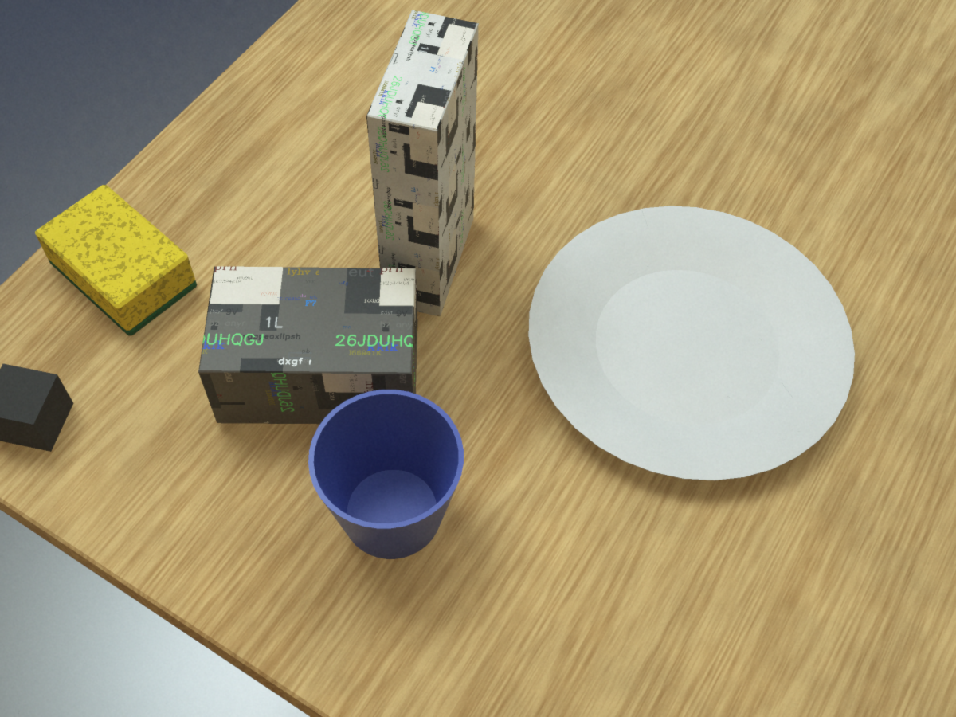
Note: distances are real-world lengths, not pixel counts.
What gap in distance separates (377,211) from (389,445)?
0.147 m

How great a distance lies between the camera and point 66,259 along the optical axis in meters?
0.778

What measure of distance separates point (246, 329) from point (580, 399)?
0.220 metres

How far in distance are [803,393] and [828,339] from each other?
0.046 meters

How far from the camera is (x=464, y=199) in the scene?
786mm

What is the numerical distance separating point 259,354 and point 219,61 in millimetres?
1537

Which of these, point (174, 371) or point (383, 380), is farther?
point (174, 371)

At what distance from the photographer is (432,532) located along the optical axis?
0.693 m

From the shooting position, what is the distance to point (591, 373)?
77.2cm

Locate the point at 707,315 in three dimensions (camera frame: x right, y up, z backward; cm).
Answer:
(16.1, 3.0, -80.3)

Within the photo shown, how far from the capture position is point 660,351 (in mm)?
786

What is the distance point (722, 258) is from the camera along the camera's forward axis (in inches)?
32.40

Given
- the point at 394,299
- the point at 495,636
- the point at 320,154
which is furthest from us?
the point at 320,154

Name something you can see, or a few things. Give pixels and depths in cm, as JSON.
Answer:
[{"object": "cup", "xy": [387, 469], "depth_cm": 73.4}, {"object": "cube", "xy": [32, 407], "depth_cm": 71.6}]

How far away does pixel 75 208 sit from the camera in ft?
2.625

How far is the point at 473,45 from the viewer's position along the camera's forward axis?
0.690 metres

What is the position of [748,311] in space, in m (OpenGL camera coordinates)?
(0.190, 0.033, -0.805)
